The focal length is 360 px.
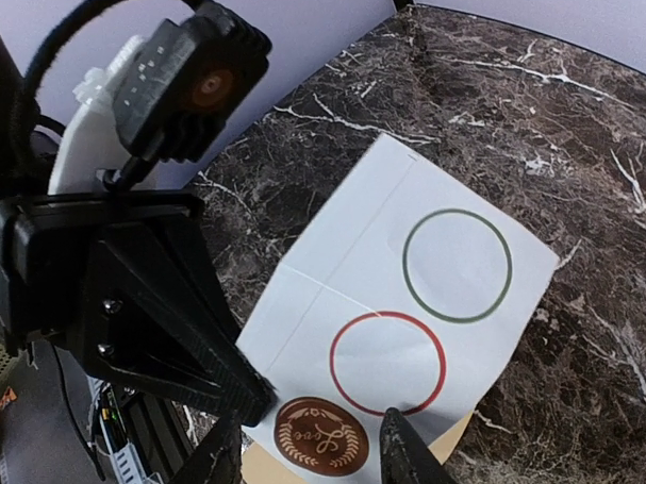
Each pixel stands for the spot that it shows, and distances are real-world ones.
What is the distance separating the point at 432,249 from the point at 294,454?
0.079 m

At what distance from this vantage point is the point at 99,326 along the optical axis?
11.1 centimetres

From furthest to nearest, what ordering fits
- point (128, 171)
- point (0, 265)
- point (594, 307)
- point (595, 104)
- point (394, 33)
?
1. point (394, 33)
2. point (595, 104)
3. point (594, 307)
4. point (128, 171)
5. point (0, 265)

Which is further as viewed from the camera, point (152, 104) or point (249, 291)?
point (249, 291)

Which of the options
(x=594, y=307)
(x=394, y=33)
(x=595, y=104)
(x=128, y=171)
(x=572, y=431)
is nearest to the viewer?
(x=128, y=171)

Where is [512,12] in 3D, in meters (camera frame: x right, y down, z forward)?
(0.313, -0.373, 0.460)

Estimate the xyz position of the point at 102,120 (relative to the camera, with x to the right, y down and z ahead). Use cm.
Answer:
(-7.6, -4.2, 10.6)

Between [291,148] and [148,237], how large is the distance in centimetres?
39.7

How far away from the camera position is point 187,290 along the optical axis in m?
0.113

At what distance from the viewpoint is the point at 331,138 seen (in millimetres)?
468

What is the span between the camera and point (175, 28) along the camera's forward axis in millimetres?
87

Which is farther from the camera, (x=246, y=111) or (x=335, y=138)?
(x=246, y=111)

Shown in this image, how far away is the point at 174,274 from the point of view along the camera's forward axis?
11.4 cm

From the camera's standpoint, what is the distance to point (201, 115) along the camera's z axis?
11.2 centimetres

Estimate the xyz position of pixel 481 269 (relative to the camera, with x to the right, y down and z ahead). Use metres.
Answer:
(0.044, 0.008, 0.094)

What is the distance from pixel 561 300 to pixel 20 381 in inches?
33.01

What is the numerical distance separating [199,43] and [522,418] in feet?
0.996

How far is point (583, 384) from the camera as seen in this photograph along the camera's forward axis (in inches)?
8.70

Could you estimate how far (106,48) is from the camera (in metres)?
0.397

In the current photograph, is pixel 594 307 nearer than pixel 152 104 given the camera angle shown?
No

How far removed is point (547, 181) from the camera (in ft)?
1.039

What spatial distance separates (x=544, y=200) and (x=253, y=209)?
33.8 centimetres

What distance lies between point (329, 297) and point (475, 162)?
0.324m
